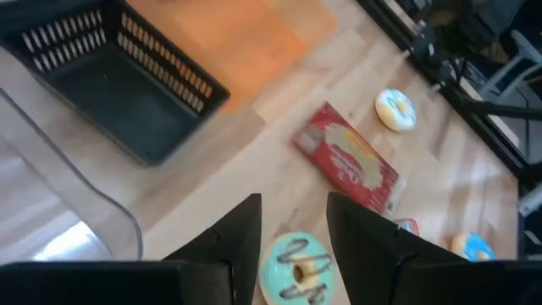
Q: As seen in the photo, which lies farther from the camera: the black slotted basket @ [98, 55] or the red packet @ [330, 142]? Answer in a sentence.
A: Comparing how far the black slotted basket @ [98, 55] and the red packet @ [330, 142] are from the camera, the farther is the red packet.
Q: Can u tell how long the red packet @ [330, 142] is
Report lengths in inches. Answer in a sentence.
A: The actual length of the red packet @ [330, 142] is close to 6.3 inches.
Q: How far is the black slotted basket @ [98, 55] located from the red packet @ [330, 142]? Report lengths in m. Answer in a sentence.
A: The black slotted basket @ [98, 55] and the red packet @ [330, 142] are 0.295 meters apart.
